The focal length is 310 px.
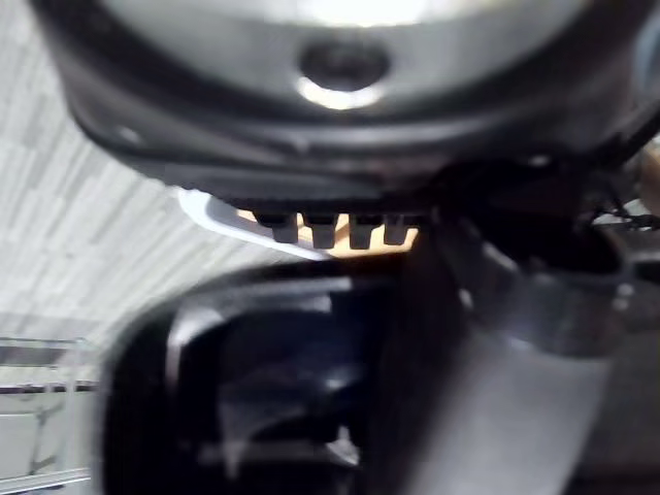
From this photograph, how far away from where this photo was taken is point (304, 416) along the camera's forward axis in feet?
0.518

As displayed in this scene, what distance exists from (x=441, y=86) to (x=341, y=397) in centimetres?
10.1

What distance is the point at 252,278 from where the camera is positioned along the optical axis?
9.6 centimetres

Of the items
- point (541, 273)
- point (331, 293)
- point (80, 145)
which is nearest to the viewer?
point (541, 273)

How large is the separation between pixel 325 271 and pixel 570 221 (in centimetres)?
6.3

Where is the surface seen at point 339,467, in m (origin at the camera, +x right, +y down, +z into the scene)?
(-0.002, 0.108, 0.162)

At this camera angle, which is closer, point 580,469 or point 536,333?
point 536,333

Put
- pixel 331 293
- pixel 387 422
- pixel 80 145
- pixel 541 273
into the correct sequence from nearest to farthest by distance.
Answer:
pixel 541 273 < pixel 387 422 < pixel 331 293 < pixel 80 145

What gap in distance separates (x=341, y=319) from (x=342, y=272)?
16mm

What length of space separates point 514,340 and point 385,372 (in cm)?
3.1

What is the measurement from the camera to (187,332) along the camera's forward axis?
10.4 cm

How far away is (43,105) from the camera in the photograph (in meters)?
0.729

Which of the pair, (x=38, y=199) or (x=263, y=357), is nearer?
(x=263, y=357)

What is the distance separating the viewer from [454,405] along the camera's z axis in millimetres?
52

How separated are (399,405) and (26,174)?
131.1cm

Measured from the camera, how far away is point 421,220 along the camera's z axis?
0.069m

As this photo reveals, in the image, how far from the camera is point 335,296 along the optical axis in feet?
0.313

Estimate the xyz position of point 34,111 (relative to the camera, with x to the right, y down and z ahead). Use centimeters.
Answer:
(-76.5, -37.5, 73.6)

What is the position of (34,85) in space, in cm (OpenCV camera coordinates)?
(-71.1, -41.0, 67.9)

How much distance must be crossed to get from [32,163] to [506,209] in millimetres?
1273

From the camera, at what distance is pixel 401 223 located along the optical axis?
3.05 inches

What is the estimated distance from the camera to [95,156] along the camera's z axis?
35.75 inches

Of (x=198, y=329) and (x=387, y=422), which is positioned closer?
(x=387, y=422)
